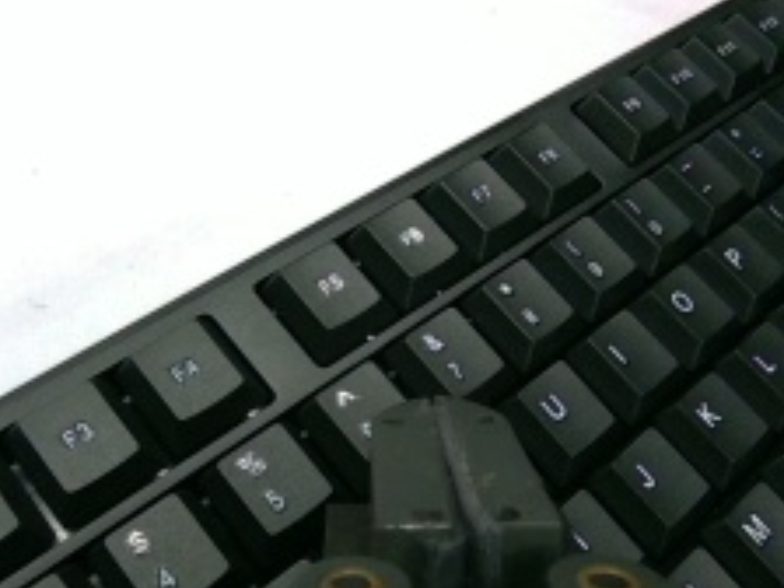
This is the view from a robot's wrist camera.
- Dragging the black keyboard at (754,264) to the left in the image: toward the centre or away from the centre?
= toward the centre
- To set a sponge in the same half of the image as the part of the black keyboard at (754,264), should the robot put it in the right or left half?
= right
